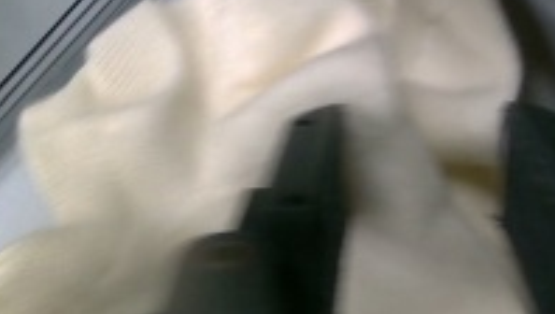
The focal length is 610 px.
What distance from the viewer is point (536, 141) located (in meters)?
0.08

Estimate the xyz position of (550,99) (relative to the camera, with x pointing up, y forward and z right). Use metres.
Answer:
(0.012, 0.118, 0.056)

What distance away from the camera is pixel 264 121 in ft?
0.37

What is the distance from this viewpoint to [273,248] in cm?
7.2

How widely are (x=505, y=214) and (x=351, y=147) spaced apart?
2.9 cm

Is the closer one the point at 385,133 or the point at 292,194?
the point at 292,194

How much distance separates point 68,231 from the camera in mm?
135

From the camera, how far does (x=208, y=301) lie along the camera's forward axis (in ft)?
0.21

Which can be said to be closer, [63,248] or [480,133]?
[480,133]

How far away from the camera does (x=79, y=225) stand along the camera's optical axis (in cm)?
13.3

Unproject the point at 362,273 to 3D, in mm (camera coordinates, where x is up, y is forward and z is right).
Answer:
(-20, 106, 15)

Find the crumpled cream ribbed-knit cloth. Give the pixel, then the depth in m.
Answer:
(242, 63), 0.118 m

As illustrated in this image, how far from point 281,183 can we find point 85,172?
6.8 cm

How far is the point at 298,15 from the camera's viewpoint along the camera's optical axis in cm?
11.6

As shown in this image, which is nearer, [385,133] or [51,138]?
[385,133]

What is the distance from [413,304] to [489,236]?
0.057ft

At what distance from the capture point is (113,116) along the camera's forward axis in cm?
12.8
